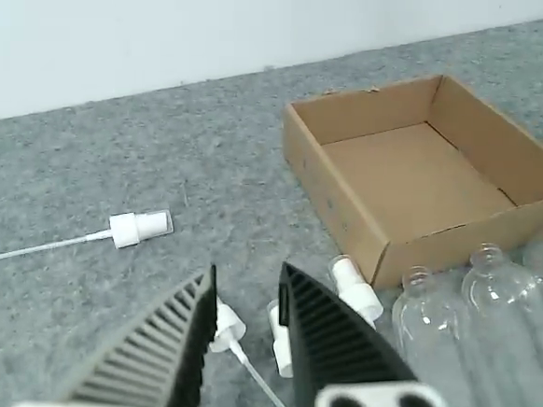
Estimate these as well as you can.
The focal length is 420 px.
What's the depth of the spot at (117, 315) in this frame?
A: 0.584 m
B: 0.289 m
B
If I'm looking through this camera, how far away is the spot at (466, 44)?
A: 0.572 m
B: 1.135 m
A
The spot at (241, 144) is it farther from camera than the spot at (243, 379)?
A: Yes
B: No
A
Along the optical axis, what's the offset from the spot at (377, 302) to the spot at (281, 106)?
A: 0.336 m
B: 0.537 m
C: 0.211 m
C
What's the distance to the spot at (528, 109) from the camera position?
A: 0.473 m
B: 1.186 m
C: 0.749 m
A
